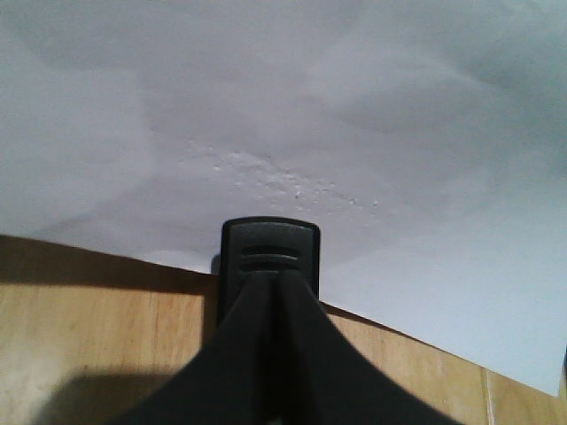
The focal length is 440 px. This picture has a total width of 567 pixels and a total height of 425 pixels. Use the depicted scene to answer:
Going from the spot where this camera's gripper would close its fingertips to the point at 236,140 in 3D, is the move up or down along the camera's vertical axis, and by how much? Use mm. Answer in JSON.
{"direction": "up", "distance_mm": 56}

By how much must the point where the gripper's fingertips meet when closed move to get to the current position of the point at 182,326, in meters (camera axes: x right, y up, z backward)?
(-0.038, -0.026, -0.067)

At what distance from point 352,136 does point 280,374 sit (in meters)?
0.141

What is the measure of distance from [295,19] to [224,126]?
2.58 inches

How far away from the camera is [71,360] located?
174 millimetres

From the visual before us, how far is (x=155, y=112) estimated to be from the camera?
20.7cm

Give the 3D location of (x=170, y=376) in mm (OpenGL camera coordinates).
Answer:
(-43, -77, -185)

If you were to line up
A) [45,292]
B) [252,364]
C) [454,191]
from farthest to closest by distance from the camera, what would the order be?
[454,191]
[45,292]
[252,364]

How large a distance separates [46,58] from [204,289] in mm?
127

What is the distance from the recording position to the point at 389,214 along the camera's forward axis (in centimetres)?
21.8

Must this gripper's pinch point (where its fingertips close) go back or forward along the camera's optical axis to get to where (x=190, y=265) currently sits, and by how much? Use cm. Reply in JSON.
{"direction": "forward", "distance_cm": 7.4}

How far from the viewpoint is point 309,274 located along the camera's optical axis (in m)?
0.143

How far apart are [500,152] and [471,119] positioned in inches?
0.94

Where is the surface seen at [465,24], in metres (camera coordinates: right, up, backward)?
(0.104, 0.092, -0.238)

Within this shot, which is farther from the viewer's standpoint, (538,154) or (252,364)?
(538,154)

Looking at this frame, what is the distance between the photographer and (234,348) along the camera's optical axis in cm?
7.9

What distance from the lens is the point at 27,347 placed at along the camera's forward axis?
172mm

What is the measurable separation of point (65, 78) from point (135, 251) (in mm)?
86

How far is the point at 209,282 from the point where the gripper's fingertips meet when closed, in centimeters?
8.2

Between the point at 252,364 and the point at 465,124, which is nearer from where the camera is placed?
the point at 252,364

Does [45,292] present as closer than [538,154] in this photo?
Yes

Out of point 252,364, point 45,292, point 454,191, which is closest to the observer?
point 252,364

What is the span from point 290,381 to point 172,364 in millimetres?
121

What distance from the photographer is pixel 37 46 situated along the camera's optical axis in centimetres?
19.8

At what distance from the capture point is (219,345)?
8.0 cm

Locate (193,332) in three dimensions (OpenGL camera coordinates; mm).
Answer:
(-34, -59, -188)

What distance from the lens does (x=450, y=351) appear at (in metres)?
0.204
